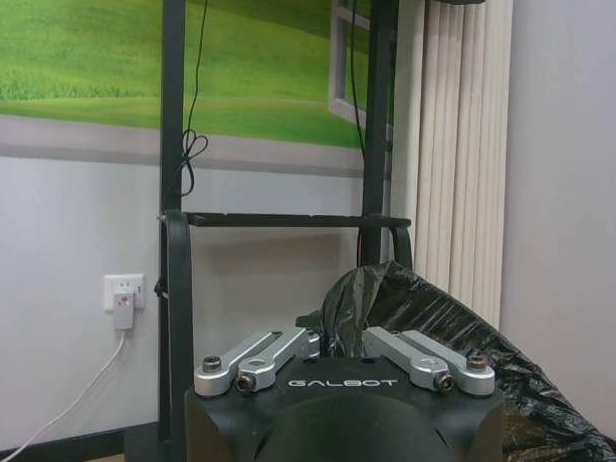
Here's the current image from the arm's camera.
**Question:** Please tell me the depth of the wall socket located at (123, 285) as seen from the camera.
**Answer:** 92.2 cm

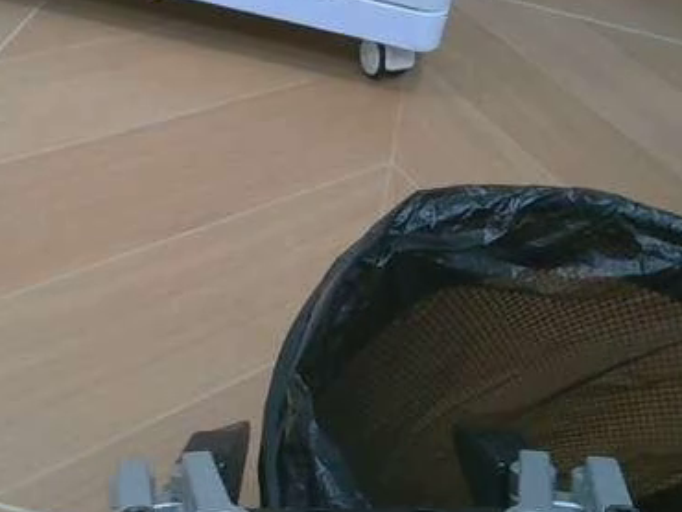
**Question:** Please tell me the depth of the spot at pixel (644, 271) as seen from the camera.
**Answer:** 28.5 cm

